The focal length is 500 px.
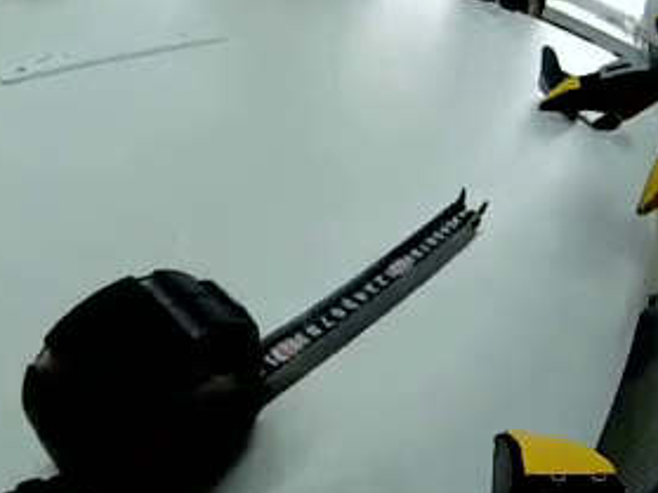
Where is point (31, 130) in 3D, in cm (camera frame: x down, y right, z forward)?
(-9.8, -25.1, 36.3)

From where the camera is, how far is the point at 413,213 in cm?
38.9

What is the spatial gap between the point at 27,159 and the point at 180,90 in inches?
7.60

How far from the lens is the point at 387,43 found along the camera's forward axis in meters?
0.790

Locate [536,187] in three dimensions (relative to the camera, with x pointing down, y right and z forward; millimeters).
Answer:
(-56, 217, 482)

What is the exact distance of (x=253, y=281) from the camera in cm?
29.0

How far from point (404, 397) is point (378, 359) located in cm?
2.7

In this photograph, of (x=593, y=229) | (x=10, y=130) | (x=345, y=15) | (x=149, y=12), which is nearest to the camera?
(x=10, y=130)

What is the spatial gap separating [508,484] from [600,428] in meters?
0.212

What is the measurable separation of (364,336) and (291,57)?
465 mm

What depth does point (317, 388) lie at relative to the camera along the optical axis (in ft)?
0.807

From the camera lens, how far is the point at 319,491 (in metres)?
0.203

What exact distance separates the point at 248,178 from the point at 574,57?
1.181m

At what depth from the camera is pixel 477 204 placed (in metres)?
0.423

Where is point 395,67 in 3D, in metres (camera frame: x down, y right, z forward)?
(-0.255, 0.104, 0.691)

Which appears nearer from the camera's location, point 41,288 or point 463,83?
point 41,288

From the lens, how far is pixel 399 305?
12.04 inches

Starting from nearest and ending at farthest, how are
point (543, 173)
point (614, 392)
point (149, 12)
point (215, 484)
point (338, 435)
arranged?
point (215, 484), point (338, 435), point (614, 392), point (543, 173), point (149, 12)

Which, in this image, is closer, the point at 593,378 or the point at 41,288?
the point at 41,288

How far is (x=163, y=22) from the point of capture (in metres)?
0.664

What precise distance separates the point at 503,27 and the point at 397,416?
4.343 feet

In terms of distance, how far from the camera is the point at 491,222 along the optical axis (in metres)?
0.404

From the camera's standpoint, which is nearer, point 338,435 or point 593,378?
point 338,435
